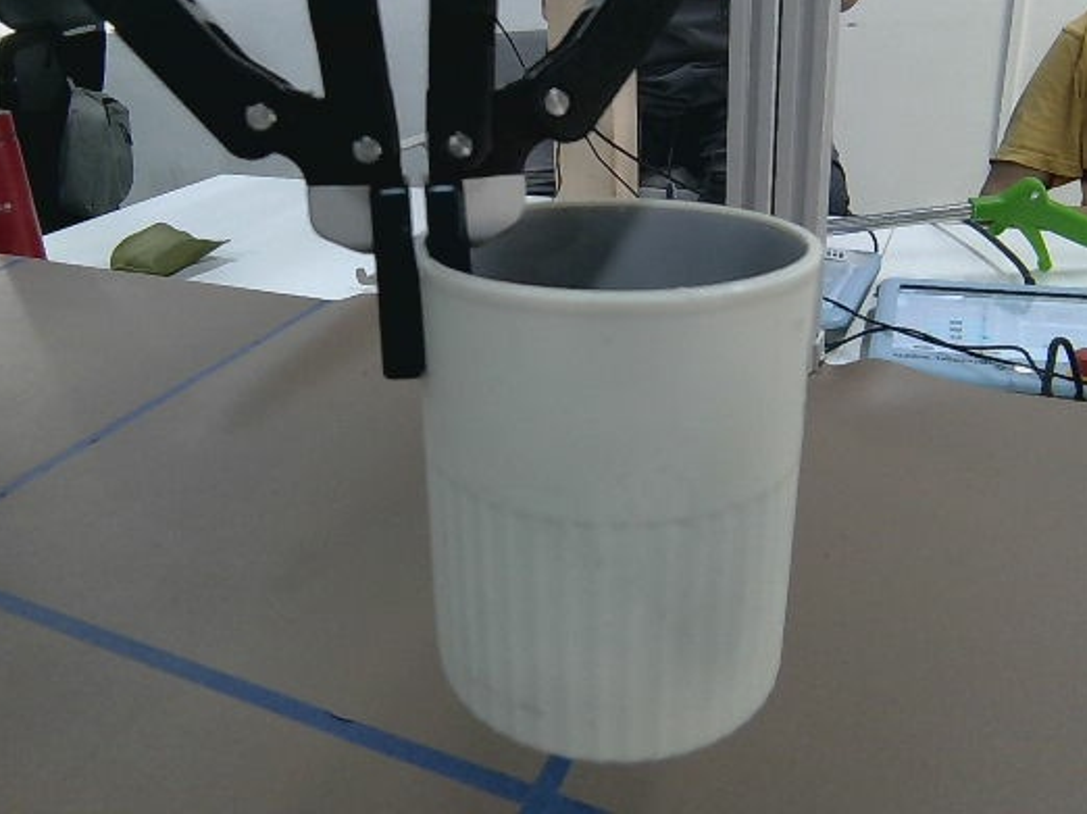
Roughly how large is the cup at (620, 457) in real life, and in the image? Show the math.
Real size ≈ 12.2 cm
Edges: (620, 202), (620, 760)
Size in the image = 760 − 202 = 558 px
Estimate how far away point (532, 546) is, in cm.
17.5
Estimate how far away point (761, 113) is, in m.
0.604
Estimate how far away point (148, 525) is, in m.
0.544
